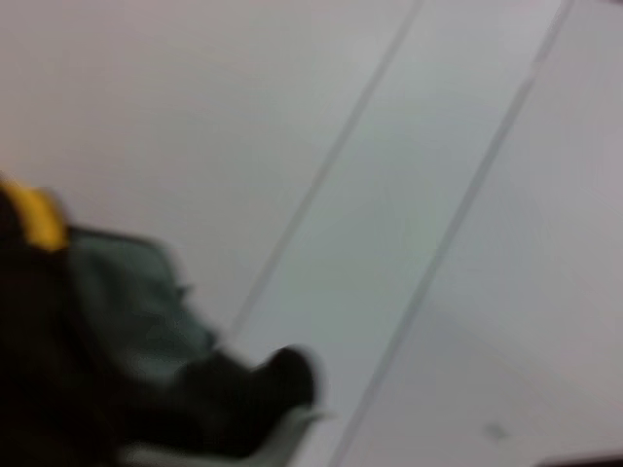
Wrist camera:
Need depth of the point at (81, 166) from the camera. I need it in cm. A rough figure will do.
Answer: 47 cm.
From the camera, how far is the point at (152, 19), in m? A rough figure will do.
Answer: 0.48 m.
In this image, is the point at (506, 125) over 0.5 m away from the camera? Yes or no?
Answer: Yes.
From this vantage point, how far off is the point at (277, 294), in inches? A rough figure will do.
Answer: 28 in.
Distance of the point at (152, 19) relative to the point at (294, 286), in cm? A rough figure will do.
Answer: 36 cm.
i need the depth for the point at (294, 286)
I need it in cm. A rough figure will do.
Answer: 72 cm.
